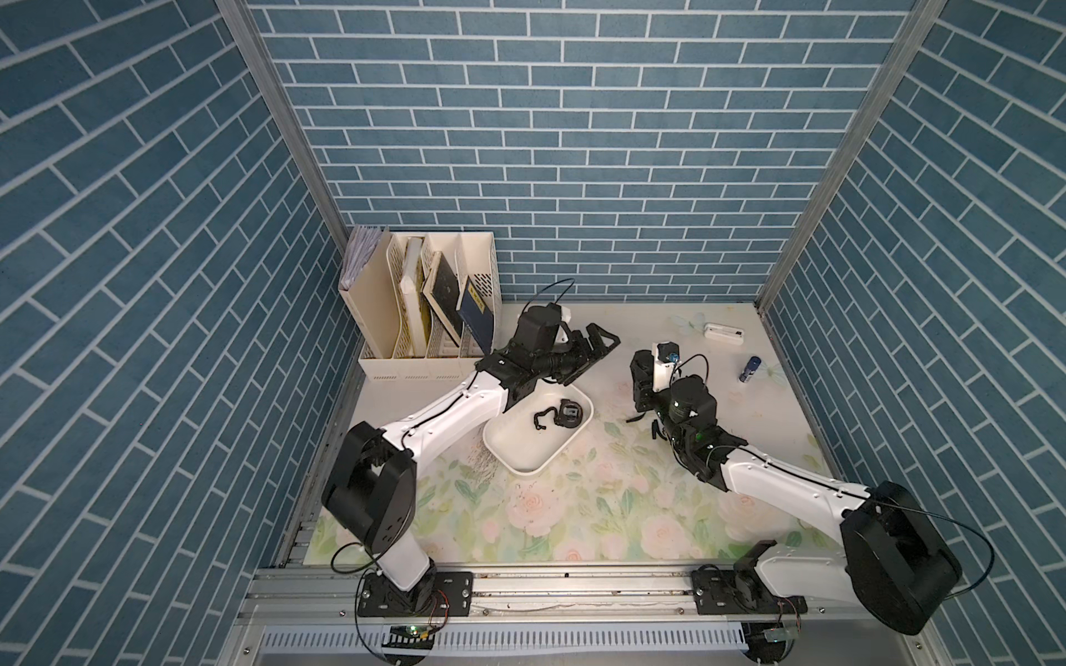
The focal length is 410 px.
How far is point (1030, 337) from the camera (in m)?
0.571
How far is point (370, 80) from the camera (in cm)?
80.9
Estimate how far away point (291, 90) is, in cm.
81.9
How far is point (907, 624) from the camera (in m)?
0.421
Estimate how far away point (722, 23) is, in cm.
73.8
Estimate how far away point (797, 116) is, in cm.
86.3
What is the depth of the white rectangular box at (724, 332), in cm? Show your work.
Physical size ~ 11.5 cm
Opposite edges: (703, 328), (744, 337)
Size in the image = sqrt((744 - 703)**2 + (337 - 328)**2) = 42 px
Depth = focal length * physical size / size in the image = 410 * 11.5 / 42 = 112.3 cm
